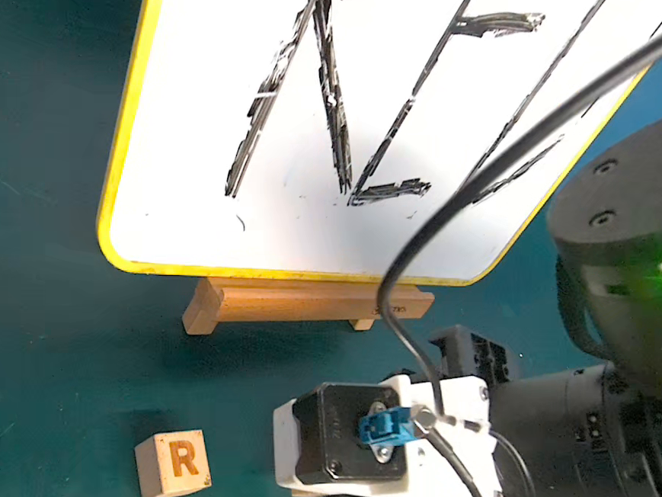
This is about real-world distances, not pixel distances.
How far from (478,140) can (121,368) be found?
0.249m

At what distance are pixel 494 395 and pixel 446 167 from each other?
0.500ft

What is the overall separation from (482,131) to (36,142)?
10.60 inches

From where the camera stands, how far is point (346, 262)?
34.5 centimetres

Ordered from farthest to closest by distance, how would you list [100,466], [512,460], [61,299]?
[61,299] > [100,466] > [512,460]

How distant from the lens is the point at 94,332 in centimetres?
27.0

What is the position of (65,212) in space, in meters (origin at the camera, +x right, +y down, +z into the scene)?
(-0.160, -0.022, 0.292)

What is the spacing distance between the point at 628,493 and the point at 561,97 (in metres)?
0.243

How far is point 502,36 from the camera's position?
0.316 metres

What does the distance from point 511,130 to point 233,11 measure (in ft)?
0.692

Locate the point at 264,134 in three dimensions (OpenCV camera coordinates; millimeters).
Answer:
(-34, -49, 257)

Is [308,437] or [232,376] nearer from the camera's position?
[308,437]

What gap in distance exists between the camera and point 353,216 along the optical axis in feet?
1.071

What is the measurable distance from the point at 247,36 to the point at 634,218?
5.89 inches

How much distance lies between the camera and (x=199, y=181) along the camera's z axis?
24.8cm

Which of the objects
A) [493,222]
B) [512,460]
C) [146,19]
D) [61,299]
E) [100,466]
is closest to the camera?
[146,19]

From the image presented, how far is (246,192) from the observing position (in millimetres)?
269

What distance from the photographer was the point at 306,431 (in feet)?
0.551

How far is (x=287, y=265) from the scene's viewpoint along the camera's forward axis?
0.313 metres

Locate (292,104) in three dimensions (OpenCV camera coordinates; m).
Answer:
(-0.021, -0.061, 0.257)

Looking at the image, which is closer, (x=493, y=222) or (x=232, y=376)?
(x=232, y=376)

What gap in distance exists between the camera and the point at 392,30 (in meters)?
0.271

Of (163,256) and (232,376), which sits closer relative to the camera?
(163,256)
